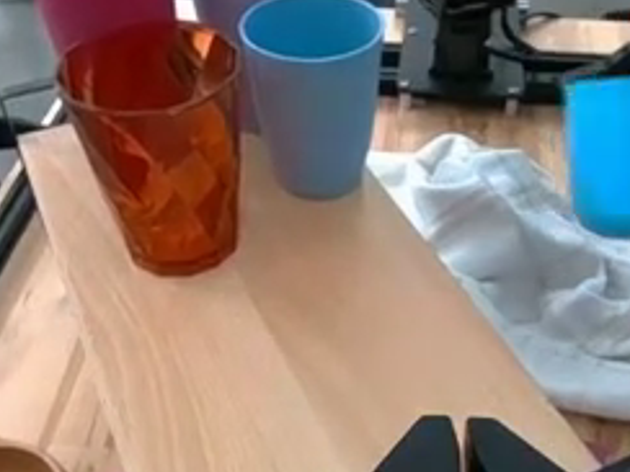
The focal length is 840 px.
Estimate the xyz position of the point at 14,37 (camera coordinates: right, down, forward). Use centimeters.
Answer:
(-95.8, -63.1, 286.4)

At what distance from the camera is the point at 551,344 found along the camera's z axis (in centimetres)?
59.3

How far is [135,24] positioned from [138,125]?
8.8 centimetres

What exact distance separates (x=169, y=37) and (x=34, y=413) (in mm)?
284

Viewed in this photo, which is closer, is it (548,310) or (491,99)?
(548,310)

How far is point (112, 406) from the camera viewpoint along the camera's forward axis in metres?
0.403

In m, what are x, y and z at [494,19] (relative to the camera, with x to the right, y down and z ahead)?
(0.185, -0.220, 0.862)

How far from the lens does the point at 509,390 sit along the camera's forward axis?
387mm

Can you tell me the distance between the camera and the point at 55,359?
2.046 feet

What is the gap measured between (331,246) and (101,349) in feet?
0.450

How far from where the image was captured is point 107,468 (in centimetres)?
54.8

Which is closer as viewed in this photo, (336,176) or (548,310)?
(336,176)

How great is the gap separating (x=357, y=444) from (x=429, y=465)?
0.954ft

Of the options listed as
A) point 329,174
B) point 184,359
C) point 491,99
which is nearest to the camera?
point 184,359

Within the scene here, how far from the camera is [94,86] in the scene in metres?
0.452

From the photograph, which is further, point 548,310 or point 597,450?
point 548,310

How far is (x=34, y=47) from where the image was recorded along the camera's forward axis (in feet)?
9.219

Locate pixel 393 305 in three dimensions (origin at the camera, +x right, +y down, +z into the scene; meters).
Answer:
(0.043, 0.038, 0.441)

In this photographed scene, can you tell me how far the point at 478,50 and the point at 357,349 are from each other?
497 millimetres

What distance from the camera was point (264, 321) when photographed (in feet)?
1.436

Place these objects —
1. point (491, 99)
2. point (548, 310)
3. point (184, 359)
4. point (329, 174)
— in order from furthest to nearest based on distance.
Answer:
point (491, 99)
point (548, 310)
point (329, 174)
point (184, 359)

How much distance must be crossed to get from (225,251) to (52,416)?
8.09 inches

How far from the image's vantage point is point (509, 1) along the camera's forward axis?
792mm
